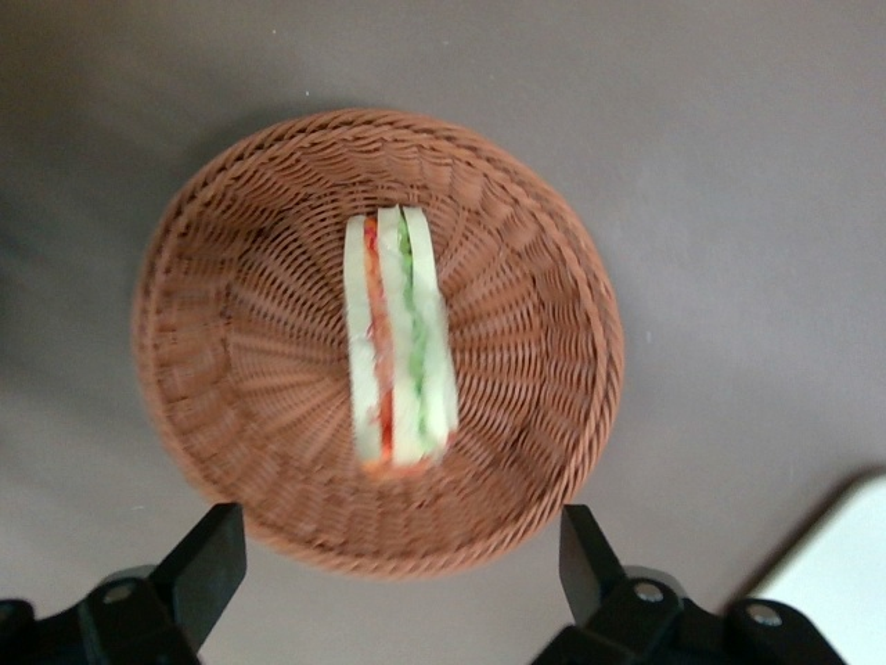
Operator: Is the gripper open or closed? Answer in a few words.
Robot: It is open.
Operator: How much more must the gripper move forward for its fingers to be level with the sandwich near <398, 340>? (Unit: inches) Number only.
Robot: 4.5
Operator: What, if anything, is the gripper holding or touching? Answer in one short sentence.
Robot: The gripper has nothing between its fingers.
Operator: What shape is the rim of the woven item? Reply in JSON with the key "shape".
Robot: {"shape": "round"}
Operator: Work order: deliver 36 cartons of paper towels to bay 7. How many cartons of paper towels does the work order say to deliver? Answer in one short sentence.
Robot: The work order says to deliver 36 cartons.
Operator: Relative to where the hand is now, is the basket near <236, 345> left or right?
Robot: left
Operator: Which way should you move, and how far in each direction, so you point directly at the spot near <846, 553>? (Unit: inches)
Robot: right by 12.0, then down by 5.5
Operator: Within 0.9 inches, is the end effector aimed at the sandwich near <398, 340>? Yes or no?
Robot: No
